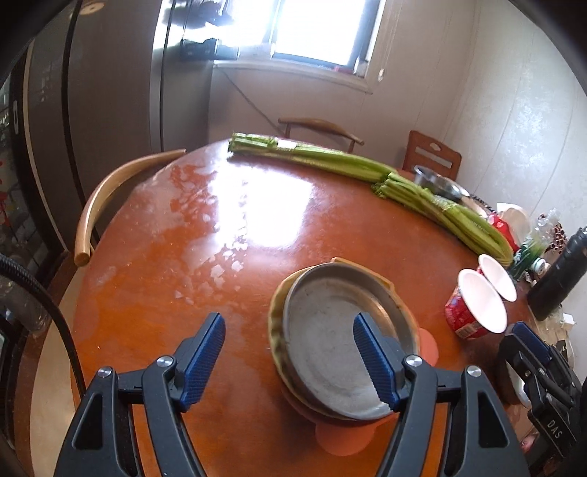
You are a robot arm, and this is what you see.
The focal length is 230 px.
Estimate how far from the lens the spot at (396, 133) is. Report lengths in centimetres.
116.4 cm.
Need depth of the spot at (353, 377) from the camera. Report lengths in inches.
6.1 in.
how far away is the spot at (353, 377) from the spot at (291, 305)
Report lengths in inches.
3.1 in.
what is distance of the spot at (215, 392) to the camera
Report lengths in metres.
0.151 m.
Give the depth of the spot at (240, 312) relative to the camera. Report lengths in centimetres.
21.1 cm.
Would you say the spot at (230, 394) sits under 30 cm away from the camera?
Yes.
